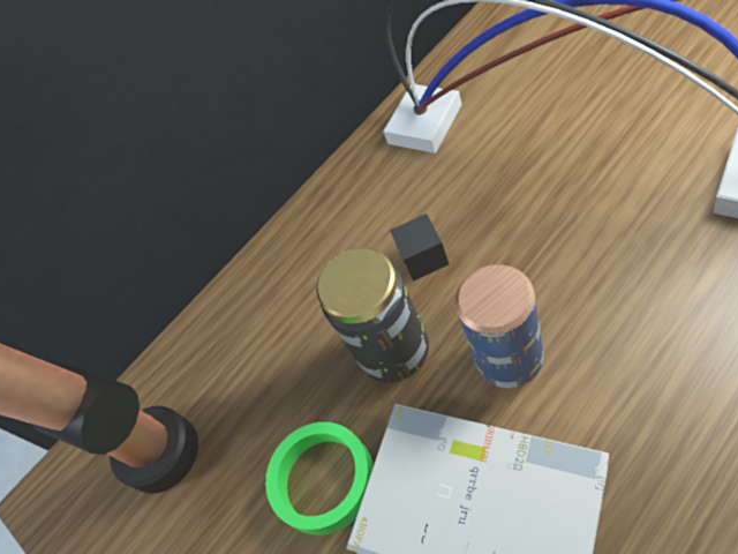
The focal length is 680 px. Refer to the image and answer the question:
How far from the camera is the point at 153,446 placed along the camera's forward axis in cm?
65.8

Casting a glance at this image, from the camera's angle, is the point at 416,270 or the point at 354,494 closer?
the point at 354,494

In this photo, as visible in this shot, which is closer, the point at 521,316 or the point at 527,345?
the point at 521,316

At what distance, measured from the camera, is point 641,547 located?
539 mm

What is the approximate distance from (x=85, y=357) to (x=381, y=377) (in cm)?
63.8

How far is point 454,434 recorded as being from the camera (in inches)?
23.74

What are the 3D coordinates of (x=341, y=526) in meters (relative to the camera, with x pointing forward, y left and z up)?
(0.612, 0.024, -0.224)

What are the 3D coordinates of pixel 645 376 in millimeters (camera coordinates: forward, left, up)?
(609, -252, -91)

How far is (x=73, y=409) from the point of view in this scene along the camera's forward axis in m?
0.562

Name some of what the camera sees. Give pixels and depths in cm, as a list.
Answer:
- cube [420,247]: 70.1 cm
- jar [373,314]: 56.9 cm
- can [501,324]: 54.2 cm
- book [477,491]: 57.2 cm

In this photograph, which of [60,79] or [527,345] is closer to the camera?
[527,345]

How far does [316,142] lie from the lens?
4.158 feet

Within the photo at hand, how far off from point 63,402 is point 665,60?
548 mm

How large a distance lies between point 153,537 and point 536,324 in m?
0.416

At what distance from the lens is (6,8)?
0.795 meters

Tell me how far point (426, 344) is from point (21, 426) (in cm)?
73.5

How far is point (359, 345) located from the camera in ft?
1.992

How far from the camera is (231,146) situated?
1.124 m
